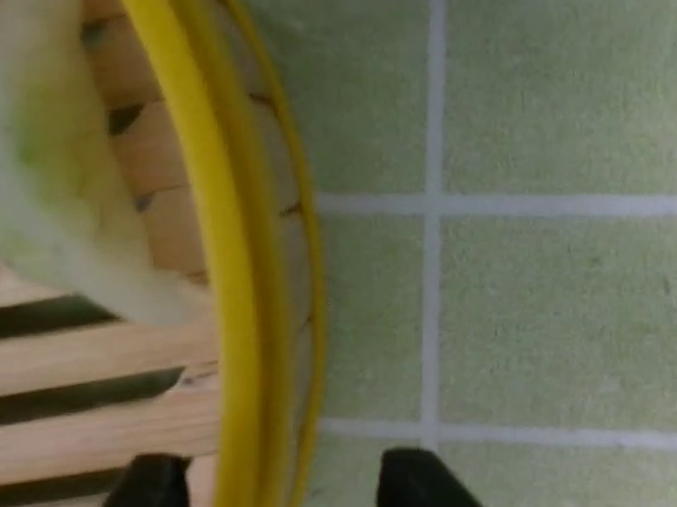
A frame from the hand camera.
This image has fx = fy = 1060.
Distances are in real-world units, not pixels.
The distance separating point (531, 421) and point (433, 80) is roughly 6.4 centimetres.
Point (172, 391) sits 19.6 centimetres from the camera.
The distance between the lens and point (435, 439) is 19.7 centimetres.
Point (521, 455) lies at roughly 19.6 centimetres from the camera.
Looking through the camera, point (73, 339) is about 19.6 centimetres away.
